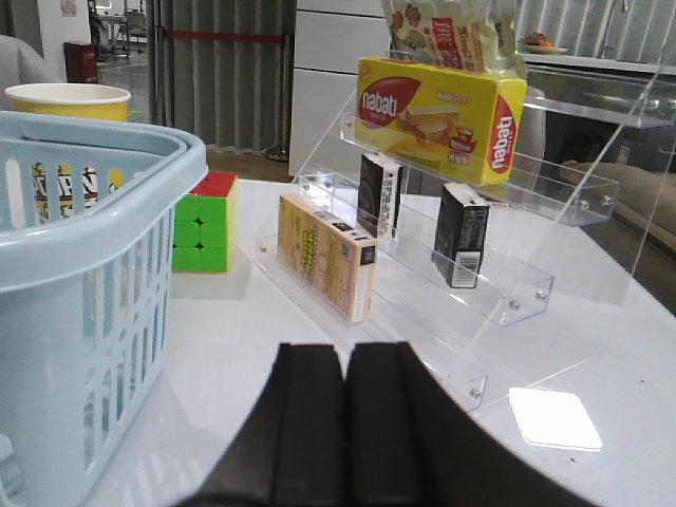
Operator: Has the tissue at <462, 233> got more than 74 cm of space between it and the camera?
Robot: No.
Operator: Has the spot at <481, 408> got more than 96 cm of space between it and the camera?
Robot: No.
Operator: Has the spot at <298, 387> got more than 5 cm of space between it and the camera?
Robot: Yes.
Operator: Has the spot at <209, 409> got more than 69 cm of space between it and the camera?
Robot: No.
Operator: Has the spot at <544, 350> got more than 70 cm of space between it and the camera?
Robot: No.
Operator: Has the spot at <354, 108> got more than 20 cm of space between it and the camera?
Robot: Yes.
